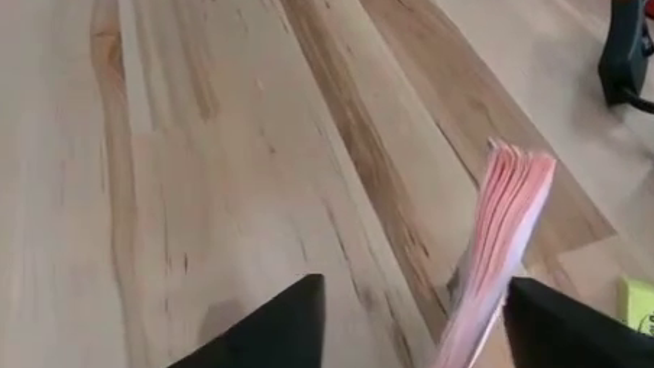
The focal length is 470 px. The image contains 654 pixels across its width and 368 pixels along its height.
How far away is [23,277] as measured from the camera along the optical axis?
0.580 feet

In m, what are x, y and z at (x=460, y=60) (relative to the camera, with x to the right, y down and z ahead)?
(0.071, -0.065, 0.245)

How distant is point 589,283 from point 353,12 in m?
0.194

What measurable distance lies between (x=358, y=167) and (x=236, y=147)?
5.4 centimetres

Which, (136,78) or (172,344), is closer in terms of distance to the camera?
(172,344)

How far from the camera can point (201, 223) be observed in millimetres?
187

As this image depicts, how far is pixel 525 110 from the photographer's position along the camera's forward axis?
0.220 m

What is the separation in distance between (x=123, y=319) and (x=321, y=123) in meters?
0.114

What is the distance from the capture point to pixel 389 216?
0.185 meters

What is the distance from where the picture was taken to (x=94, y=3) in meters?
0.287

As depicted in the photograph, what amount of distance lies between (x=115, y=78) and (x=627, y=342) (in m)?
0.244

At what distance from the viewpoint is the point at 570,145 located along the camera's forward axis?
0.204 m

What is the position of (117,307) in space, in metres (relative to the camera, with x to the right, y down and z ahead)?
(-0.071, 0.043, 0.167)

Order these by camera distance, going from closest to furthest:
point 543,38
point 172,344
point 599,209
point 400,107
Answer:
point 172,344 < point 599,209 < point 400,107 < point 543,38

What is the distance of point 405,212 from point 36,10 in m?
0.241

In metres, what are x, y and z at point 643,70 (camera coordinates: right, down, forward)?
(0.151, -0.055, 0.212)

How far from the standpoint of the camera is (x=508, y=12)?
27.2 cm

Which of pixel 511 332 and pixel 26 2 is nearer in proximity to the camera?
pixel 511 332

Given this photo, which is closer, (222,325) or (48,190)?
(222,325)

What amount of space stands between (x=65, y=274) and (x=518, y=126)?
19.5 centimetres

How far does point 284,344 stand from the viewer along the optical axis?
0.071 meters

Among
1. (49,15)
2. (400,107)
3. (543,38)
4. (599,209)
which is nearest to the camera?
(599,209)

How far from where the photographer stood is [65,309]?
16.8 cm
